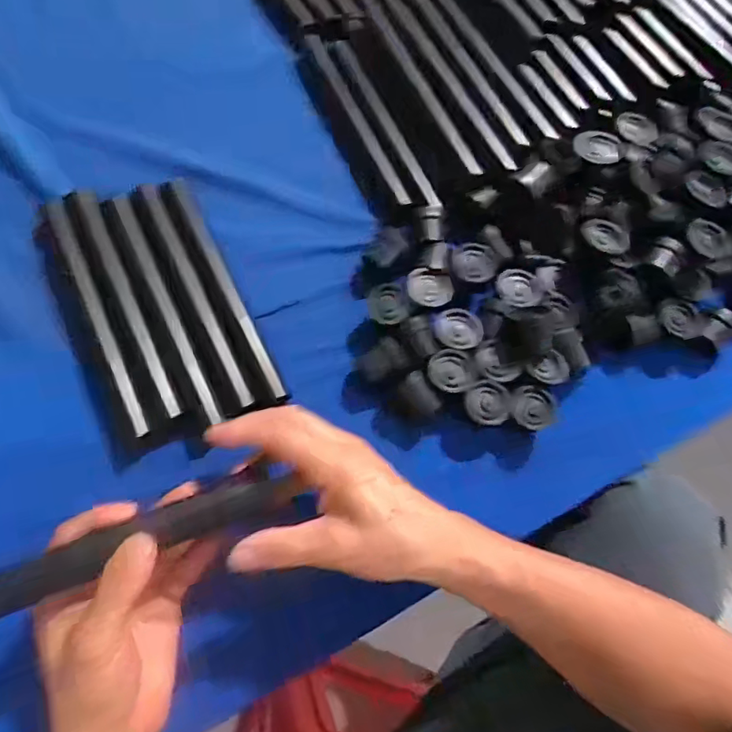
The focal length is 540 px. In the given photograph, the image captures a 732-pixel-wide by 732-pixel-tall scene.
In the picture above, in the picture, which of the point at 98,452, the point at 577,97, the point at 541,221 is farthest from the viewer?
the point at 577,97

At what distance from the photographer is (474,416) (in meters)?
0.417

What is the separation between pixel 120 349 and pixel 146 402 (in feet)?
0.156

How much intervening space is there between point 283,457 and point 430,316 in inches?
7.05

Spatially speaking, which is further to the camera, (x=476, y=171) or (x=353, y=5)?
(x=353, y=5)

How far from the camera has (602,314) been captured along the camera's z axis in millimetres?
446

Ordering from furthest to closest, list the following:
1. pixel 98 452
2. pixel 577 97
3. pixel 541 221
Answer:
1. pixel 577 97
2. pixel 541 221
3. pixel 98 452

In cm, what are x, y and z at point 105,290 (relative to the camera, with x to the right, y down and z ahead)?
(-20.8, -6.1, 42.2)

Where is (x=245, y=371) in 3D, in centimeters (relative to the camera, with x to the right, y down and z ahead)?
(-9.4, 0.3, 41.6)

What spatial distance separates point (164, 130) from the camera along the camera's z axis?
1.629ft

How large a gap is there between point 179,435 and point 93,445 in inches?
2.46

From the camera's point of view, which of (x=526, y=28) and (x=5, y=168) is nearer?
(x=5, y=168)

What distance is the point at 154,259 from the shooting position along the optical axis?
43.1cm

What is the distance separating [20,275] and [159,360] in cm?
14.0

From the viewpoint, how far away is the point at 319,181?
0.492 meters

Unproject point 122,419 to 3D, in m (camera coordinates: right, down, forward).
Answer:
(-0.180, 0.038, 0.396)

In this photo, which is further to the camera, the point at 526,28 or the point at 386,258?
the point at 526,28

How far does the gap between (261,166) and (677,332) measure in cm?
39.4

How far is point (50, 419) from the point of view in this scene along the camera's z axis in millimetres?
394

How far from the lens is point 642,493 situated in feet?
1.451

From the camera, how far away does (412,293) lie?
1.424ft

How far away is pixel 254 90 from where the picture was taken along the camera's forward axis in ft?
1.695

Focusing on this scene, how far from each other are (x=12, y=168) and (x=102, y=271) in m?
0.139
